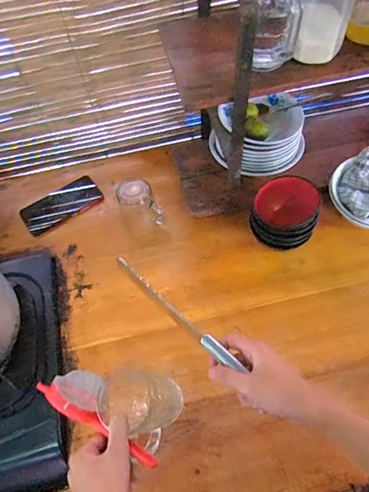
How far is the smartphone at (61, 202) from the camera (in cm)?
81.9
